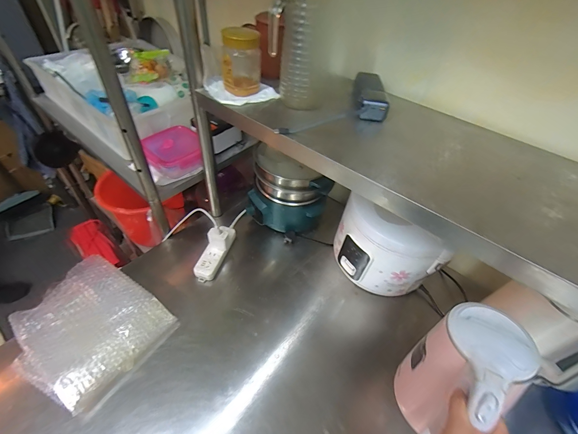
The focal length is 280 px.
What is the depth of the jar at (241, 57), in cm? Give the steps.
Edges: (240, 26), (241, 97)
True size: about 14.3 cm
Size in pixels = sqrt((241 - 240)^2 + (97 - 26)^2) = 71 px
Depth = focal length * true size / size in pixels = 280 * 14.3 / 71 = 56.4 cm
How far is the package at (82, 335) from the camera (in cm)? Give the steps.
Edges: (27, 382), (137, 283)
True size: about 32.3 cm
Size in pixels = sqrt((137 - 27)^2 + (382 - 283)^2) = 148 px
Depth = focal length * true size / size in pixels = 280 * 32.3 / 148 = 61.1 cm
